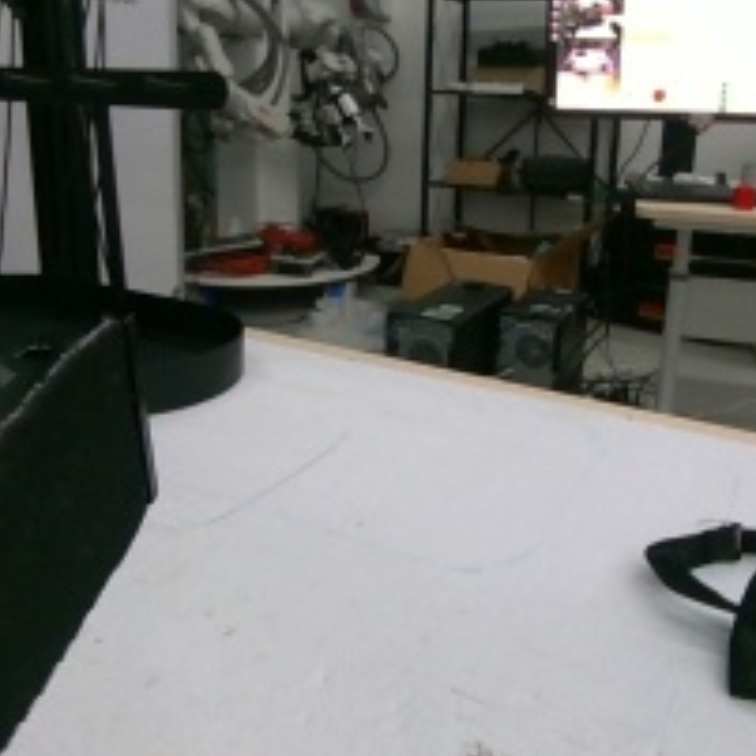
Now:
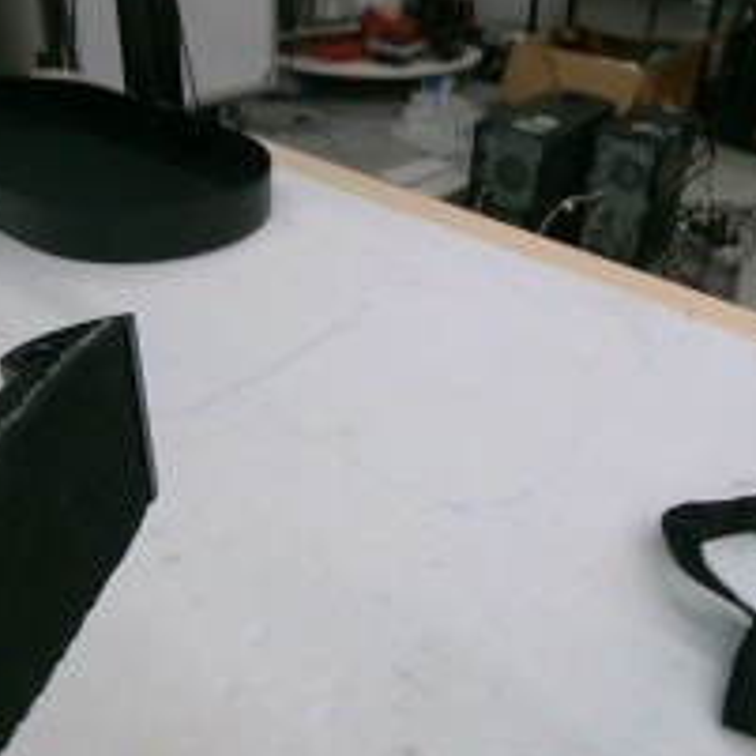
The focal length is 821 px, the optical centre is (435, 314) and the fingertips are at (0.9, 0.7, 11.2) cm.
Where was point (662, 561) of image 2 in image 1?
[652, 588]
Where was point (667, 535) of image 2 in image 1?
[652, 564]
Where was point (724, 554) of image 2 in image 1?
[702, 575]
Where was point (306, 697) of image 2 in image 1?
[377, 717]
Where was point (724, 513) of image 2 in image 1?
[694, 546]
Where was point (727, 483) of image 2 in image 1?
[692, 523]
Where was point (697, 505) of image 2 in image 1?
[672, 541]
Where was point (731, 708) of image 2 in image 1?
[735, 681]
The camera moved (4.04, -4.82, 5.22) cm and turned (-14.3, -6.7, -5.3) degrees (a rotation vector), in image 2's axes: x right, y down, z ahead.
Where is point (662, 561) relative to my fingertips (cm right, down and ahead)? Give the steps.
Match in image 1: (652, 588)
Lens distortion: small
Without the rotation = (652, 588) rotated by (14.3, 6.7, 5.3) degrees = (727, 402)
Shift in y = 402 − 561 = -159 px
Pixels from centre = 402 − 314 = 88 px
Depth = (focal length × move down − pixels from centre × move ahead) ÷ shift = (821 × (-4.82) − 88 × 5.22) ÷ (-159) = (-3957.22 − 459.36) ÷ (-159) = -4416.58 ÷ (-159) = 27.8 cm
Right of the camera = (x − centre x) × depth ÷ focal length = (662 − 435) × 27.8 ÷ 821 = 7.7 cm
Down from the camera = (y − centre y) × depth ÷ focal length = (561 − 314) × 27.8 ÷ 821 = 8.4 cm
Offset = (right, down, depth) − fingertips = (7.7, 8.4, 27.8) − (0.9, 0.7, 11.2) = (6.8, 7.7, 16.6) cm
Between the fingers? no
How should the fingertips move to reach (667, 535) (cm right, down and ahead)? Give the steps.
Match in image 1: (652, 564)
Lens distortion: small
Without the rotation = (652, 564) rotated by (14.3, 6.7, 5.3) degrees = (731, 380)
Shift in y = 380 − 535 = -155 px
Pixels from centre = 380 − 314 = 66 px
Depth = (focal length × move down − pixels from centre × move ahead) ÷ shift = (821 × (-4.82) − 66 × 5.22) ÷ (-155) = (-3957.22 − 344.52) ÷ (-155) = -4301.74 ÷ (-155) = 27.8 cm
Right of the camera = (x − centre x) × depth ÷ focal length = (667 − 435) × 27.8 ÷ 821 = 7.9 cm
Down from the camera = (y − centre y) × depth ÷ focal length = (535 − 314) × 27.8 ÷ 821 = 7.5 cm
Offset = (right, down, depth) − fingertips = (7.9, 7.5, 27.8) − (0.9, 0.7, 11.2) = (7.0, 6.8, 16.6) cm
Between the fingers? no
